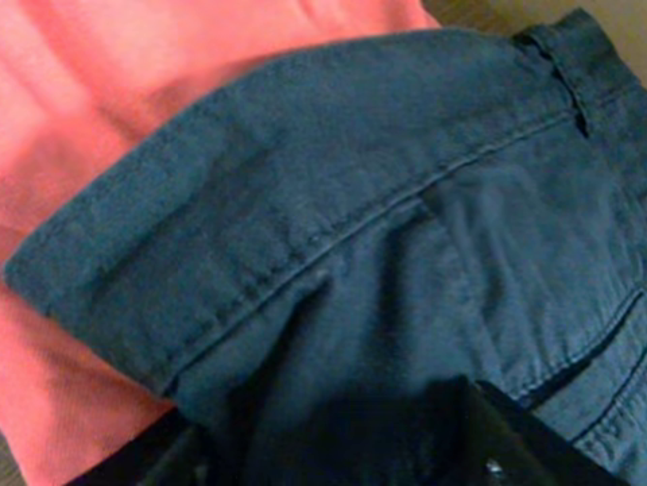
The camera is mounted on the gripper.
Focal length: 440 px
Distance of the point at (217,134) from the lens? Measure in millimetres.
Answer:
around 95 millimetres
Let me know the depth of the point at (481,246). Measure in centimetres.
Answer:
around 10.0 centimetres
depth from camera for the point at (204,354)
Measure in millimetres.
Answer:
around 81 millimetres
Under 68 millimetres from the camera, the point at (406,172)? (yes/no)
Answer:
no
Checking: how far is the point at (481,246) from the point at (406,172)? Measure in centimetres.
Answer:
around 2.5 centimetres
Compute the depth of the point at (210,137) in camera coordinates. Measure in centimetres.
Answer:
around 9.4 centimetres
